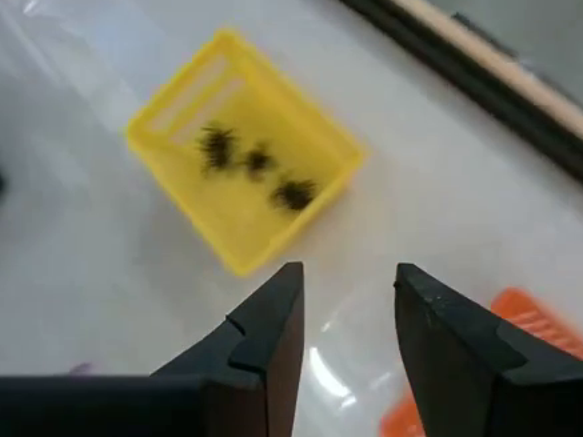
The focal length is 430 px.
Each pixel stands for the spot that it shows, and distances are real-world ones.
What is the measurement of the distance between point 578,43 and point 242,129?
3.567ft

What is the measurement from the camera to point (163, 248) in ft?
1.189

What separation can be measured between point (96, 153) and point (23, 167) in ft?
0.271

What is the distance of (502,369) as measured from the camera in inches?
2.30

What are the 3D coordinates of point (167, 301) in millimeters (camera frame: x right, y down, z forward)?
(-98, 66, 351)

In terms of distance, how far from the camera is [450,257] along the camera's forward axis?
0.294 metres

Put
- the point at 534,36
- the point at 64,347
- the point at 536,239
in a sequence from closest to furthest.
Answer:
the point at 536,239 < the point at 64,347 < the point at 534,36

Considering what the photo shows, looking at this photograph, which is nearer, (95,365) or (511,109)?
(511,109)

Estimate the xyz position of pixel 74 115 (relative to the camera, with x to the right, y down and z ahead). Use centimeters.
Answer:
(-20.6, -9.9, 42.3)

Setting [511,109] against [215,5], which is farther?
[215,5]

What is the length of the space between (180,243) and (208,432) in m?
0.333

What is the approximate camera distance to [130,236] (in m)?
0.375

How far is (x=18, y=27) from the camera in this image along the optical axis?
47.4 centimetres

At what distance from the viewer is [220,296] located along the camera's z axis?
0.338 m

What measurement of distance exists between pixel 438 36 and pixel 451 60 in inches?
0.89

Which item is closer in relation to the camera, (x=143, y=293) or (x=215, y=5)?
(x=143, y=293)

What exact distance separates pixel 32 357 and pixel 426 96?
0.387 metres

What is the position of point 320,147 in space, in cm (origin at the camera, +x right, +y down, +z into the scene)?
(2.3, -5.4, 32.9)

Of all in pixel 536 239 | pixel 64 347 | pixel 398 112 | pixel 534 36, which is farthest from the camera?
pixel 534 36

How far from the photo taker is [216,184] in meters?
0.355

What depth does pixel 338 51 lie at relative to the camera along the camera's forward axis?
0.354m

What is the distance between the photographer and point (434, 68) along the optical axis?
324 mm

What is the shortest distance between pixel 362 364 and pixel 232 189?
0.165 meters
